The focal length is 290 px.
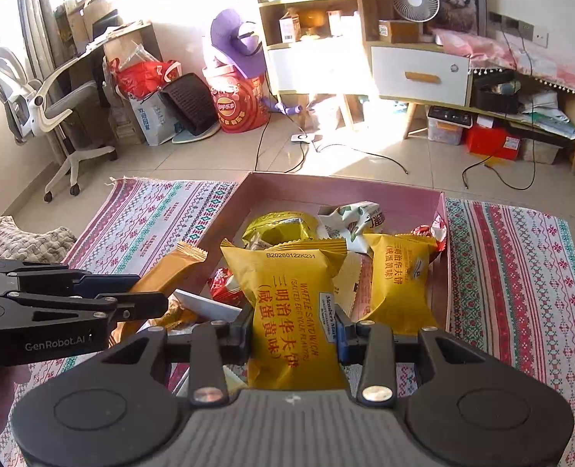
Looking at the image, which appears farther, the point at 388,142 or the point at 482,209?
the point at 388,142

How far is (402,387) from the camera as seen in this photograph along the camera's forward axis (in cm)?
19.5

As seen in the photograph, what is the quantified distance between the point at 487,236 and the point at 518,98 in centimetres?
89.5

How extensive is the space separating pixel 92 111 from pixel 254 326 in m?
2.071

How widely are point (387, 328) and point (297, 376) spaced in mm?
38

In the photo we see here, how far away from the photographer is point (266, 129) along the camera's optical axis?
1.277m

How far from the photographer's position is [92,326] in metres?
0.105

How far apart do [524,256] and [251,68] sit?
3.985 feet

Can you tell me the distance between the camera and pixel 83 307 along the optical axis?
0.116 metres

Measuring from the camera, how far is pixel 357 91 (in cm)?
98.9

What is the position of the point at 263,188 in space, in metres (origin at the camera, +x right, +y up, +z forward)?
(-0.032, 0.062, 0.390)

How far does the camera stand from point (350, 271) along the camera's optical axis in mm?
250

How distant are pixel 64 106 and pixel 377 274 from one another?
1701 mm

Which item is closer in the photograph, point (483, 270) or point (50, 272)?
point (50, 272)

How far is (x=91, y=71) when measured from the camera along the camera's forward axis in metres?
1.331

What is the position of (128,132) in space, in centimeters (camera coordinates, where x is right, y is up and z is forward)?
(-97.9, 63.3, 150.3)

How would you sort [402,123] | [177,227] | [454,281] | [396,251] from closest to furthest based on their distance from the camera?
[396,251] → [454,281] → [177,227] → [402,123]

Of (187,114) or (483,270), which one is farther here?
(187,114)

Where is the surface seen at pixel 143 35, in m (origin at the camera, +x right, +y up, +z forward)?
(-0.858, 1.192, 1.251)

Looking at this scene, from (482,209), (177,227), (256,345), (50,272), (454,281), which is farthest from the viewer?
(177,227)

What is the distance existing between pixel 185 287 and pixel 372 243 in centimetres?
18.9

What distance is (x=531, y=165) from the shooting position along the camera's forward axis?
866mm

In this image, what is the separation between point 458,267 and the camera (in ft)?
0.903
